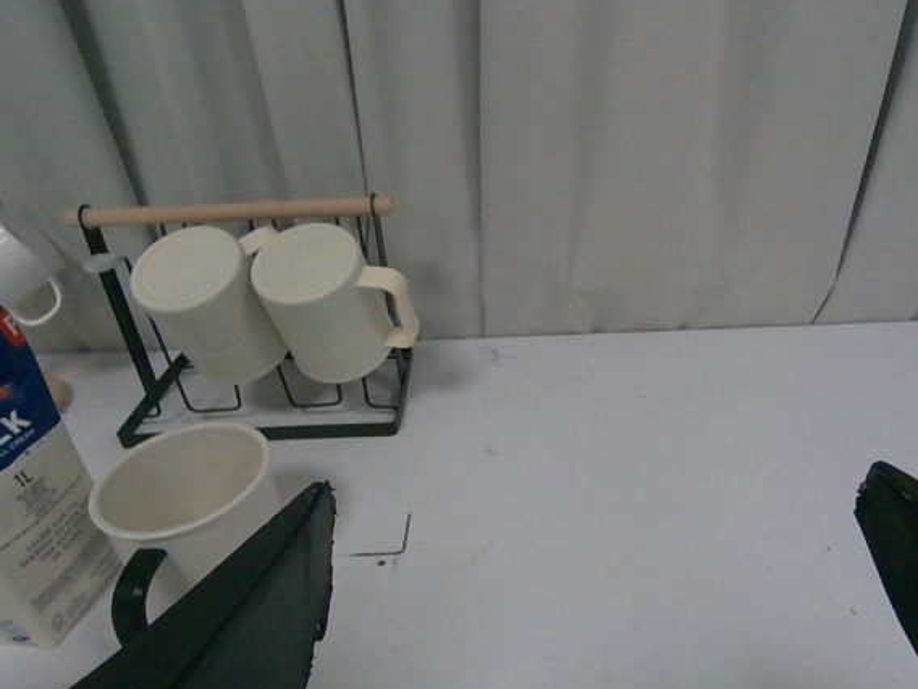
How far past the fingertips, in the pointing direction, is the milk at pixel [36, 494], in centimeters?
Roughly 18.1 cm ahead of the tips.
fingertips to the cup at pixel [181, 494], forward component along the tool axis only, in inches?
Around 8.7 in to go.
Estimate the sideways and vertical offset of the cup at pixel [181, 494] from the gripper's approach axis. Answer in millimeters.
It's 219 mm to the left and 214 mm down.
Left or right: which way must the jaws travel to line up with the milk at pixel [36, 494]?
Should be left.
